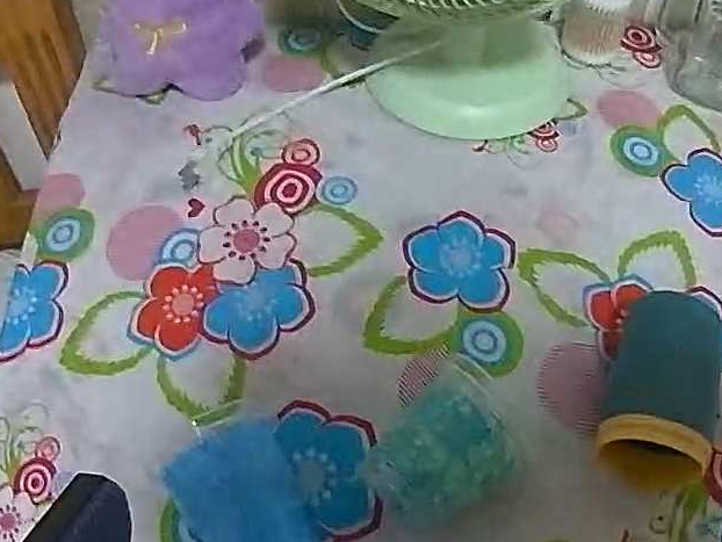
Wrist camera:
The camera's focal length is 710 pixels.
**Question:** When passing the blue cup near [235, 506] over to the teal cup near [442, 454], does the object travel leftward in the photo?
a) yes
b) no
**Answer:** b) no

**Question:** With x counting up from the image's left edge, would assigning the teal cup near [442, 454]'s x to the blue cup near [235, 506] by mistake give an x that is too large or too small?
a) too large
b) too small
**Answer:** a) too large

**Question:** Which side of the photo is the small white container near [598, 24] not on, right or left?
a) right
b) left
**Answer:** b) left

